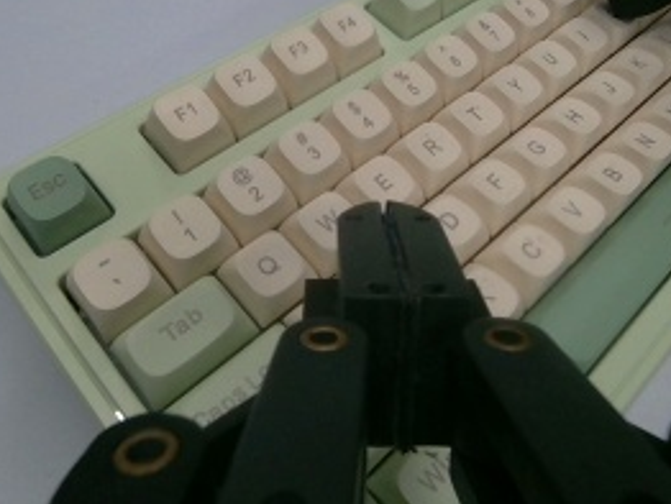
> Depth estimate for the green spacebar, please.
13.3 centimeters
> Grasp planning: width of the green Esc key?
1.8 centimeters
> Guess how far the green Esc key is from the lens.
12.6 centimeters
